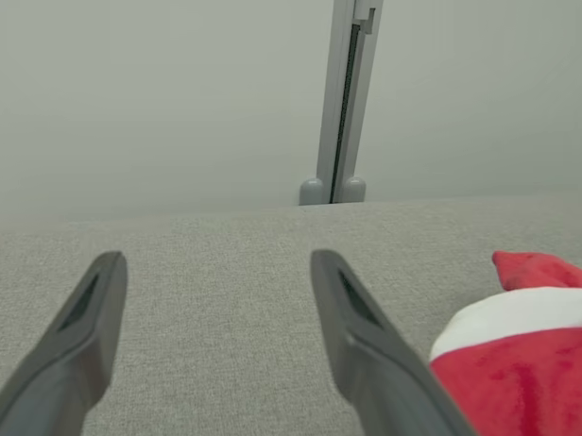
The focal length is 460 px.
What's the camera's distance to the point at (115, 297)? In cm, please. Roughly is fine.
about 9 centimeters

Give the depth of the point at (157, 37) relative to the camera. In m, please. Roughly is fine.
about 0.64 meters

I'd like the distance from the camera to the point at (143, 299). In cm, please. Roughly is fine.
about 32 centimeters

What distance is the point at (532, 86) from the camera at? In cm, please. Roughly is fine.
about 79 centimeters

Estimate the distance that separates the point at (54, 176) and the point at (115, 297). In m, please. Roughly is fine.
about 0.71 meters

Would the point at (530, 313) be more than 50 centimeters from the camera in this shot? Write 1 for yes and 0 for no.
0

